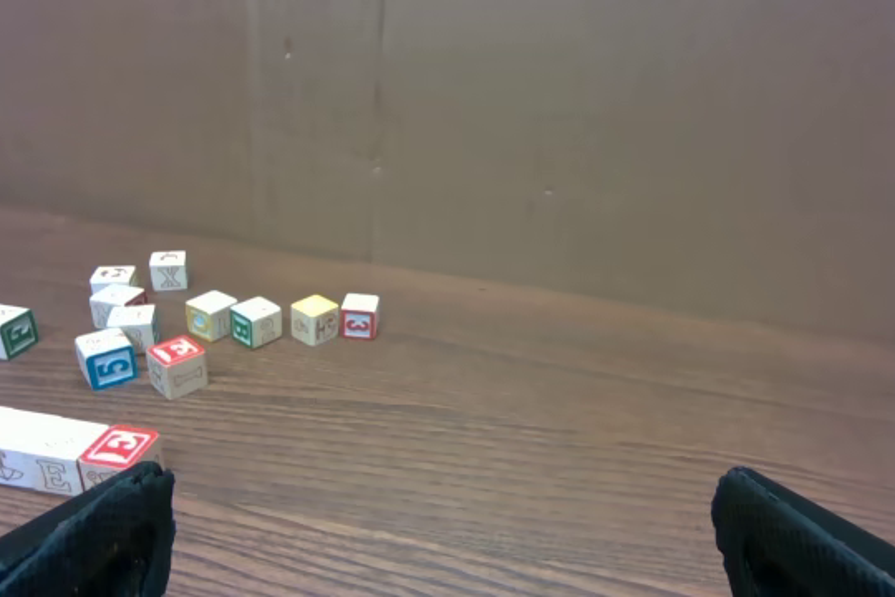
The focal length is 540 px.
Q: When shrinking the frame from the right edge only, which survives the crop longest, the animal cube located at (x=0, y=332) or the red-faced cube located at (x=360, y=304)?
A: the animal cube
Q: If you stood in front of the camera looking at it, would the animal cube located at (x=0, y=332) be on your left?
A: no
